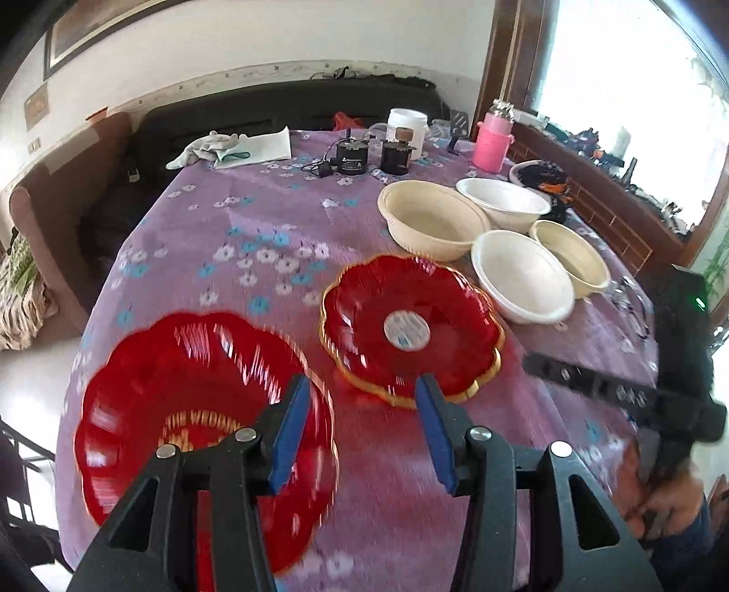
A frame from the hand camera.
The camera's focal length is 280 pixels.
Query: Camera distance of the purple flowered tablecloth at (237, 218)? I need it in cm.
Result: 34.7 cm from the camera.
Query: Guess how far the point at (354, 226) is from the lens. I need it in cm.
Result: Its depth is about 35.9 cm.
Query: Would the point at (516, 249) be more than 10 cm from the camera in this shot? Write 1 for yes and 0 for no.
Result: 1
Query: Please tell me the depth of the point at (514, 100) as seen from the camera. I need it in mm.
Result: Looks like 1108 mm.
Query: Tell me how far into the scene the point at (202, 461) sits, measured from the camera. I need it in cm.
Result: 6.6 cm, roughly.
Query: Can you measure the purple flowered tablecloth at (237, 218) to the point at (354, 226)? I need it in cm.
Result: Roughly 16.3 cm in a straight line.
